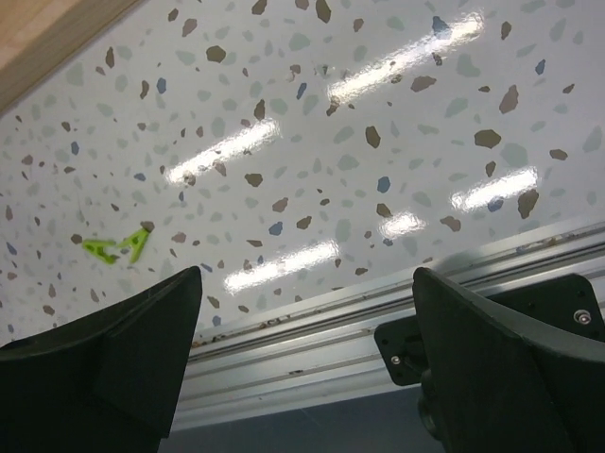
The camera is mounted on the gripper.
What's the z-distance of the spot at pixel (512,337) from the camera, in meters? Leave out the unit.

0.079

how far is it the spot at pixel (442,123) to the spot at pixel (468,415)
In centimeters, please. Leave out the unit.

28.1

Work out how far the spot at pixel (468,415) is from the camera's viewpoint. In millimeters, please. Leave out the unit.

98

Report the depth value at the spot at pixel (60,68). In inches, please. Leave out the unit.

16.3

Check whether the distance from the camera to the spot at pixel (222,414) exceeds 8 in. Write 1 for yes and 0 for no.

1

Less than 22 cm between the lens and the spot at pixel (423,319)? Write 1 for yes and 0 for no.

1

